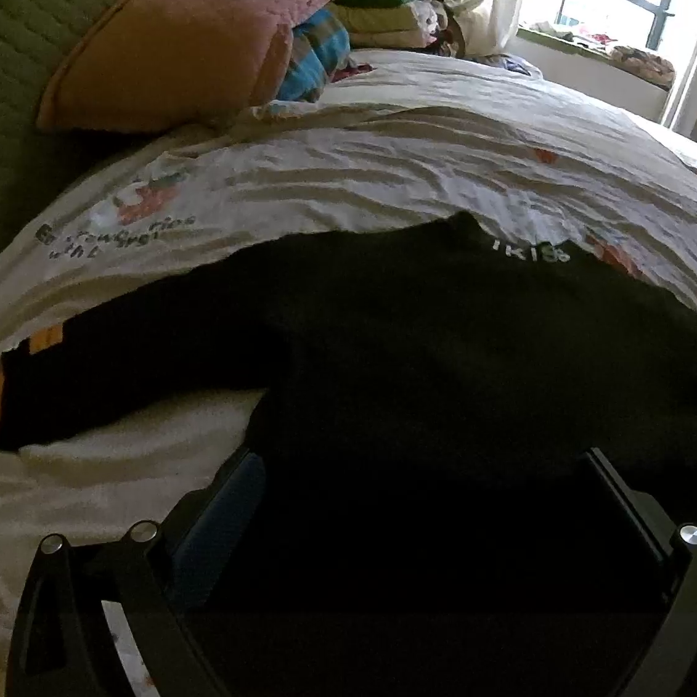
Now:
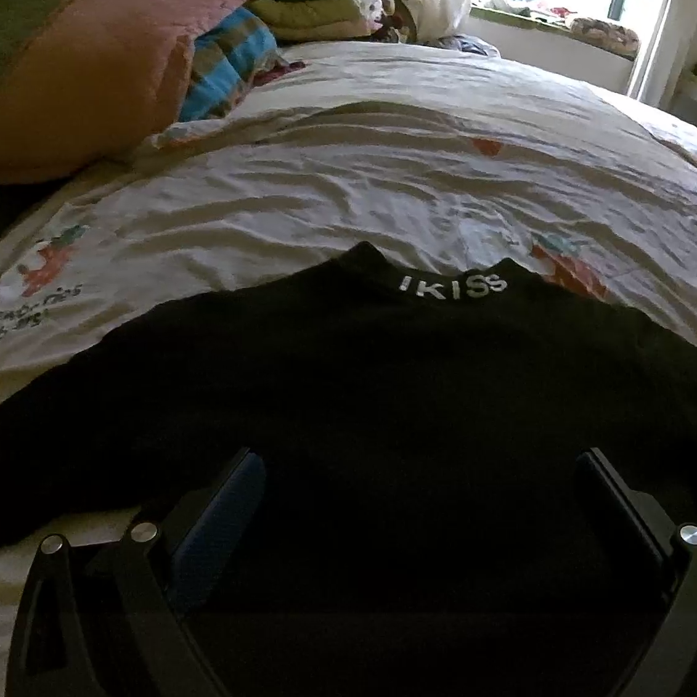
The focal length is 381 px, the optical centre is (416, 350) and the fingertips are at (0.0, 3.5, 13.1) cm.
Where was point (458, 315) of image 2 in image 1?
[536, 271]
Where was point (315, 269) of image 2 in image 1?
[422, 226]
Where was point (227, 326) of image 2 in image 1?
[356, 255]
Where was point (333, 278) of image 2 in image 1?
[441, 232]
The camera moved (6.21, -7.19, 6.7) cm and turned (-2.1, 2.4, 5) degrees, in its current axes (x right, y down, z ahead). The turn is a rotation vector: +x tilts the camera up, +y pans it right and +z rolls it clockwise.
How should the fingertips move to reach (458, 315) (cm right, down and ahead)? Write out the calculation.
In image 1: (536, 271)
Lens distortion: too large to triangulate
Depth ≈ 28.3 cm
Right of the camera = (x - centre x) × depth / focal length = (458 - 416) × 28.3 / 381 = 3.1 cm
Down from the camera = (y - centre y) × depth / focal length = (315 - 350) × 28.3 / 381 = -2.6 cm
Offset = (right, down, depth) - fingertips = (3.1, -2.6, 28.3) - (0.0, 3.5, 13.1) = (3.1, -6.1, 15.2) cm
Between the fingers? no
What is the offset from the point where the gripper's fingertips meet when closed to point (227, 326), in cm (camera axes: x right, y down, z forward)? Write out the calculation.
In image 1: (356, 255)
Lens distortion: too large to triangulate
Depth ≈ 25.2 cm
Right of the camera ≈ -13.7 cm
Down from the camera ≈ -1.8 cm
Offset = (right, down, depth) - fingertips = (-13.7, -1.8, 25.2) - (0.0, 3.5, 13.1) = (-13.7, -5.3, 12.1) cm
Between the fingers? no
